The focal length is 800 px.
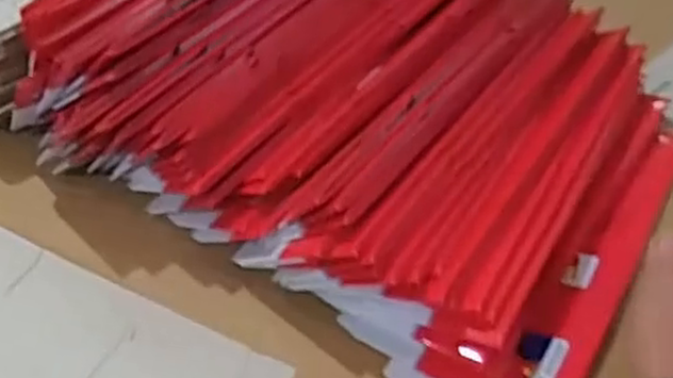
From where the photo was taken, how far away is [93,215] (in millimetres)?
617

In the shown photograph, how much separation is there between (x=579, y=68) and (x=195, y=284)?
0.343 m

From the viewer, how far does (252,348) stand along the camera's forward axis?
0.548 m

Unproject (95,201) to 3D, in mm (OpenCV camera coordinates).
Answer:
(-196, 11, 629)

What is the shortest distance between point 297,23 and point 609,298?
11.88 inches

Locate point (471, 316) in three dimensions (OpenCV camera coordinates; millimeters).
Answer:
(79, 76, 502)

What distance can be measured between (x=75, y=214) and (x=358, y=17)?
0.280 m

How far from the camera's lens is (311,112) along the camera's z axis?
59.3 centimetres

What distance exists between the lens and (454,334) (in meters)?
0.506

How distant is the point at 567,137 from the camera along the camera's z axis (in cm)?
61.4

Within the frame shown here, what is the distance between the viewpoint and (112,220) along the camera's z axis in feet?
2.017

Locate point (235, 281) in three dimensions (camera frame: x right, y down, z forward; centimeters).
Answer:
(-7.5, 6.8, 58.7)

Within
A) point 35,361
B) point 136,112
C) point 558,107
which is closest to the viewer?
point 35,361

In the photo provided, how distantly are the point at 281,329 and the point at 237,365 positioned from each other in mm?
45

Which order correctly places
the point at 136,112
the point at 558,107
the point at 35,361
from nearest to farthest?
1. the point at 35,361
2. the point at 136,112
3. the point at 558,107

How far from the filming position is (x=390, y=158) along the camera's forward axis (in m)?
0.531

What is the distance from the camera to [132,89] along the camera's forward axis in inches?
22.07

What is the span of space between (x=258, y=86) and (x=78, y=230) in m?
0.181

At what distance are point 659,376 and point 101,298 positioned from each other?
1.153ft

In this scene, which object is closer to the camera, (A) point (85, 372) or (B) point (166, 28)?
(A) point (85, 372)

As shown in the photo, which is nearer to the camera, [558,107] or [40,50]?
[40,50]

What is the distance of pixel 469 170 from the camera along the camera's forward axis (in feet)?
1.820
